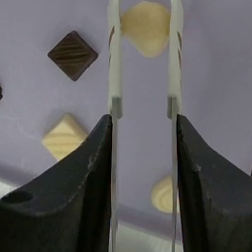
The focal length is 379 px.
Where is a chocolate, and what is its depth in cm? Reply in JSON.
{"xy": [72, 55], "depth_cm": 26.3}
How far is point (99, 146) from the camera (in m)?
0.112
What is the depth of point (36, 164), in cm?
27.8
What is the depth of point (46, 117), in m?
0.277
